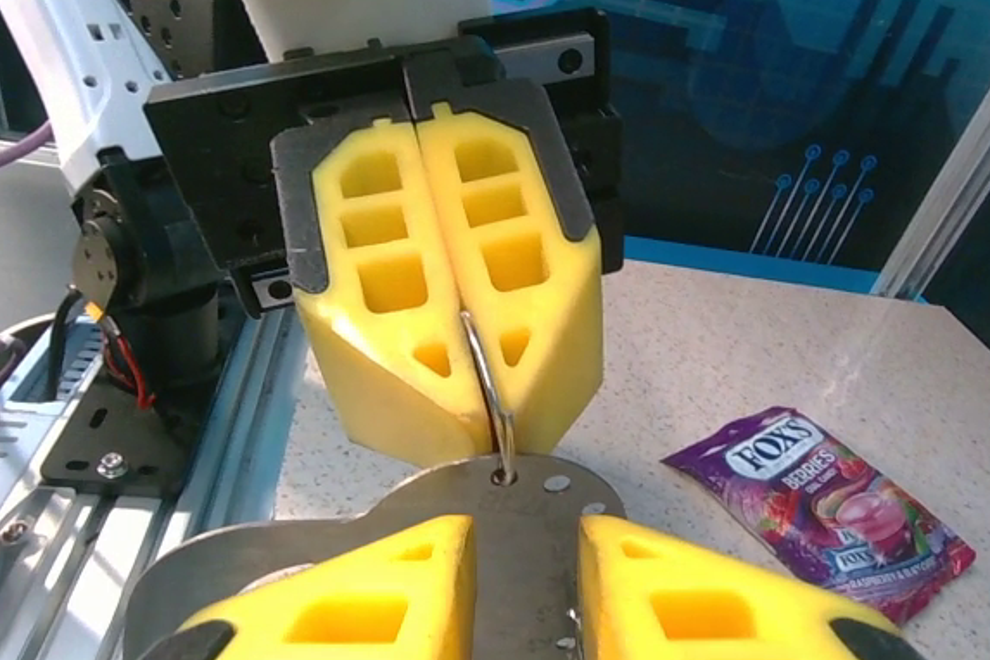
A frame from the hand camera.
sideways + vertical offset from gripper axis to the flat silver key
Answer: Right 0.2 cm and down 0.7 cm
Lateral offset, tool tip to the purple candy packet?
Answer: Right 19.7 cm
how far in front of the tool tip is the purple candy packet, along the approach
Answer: 27.5 cm
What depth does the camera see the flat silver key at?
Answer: 9.8 cm
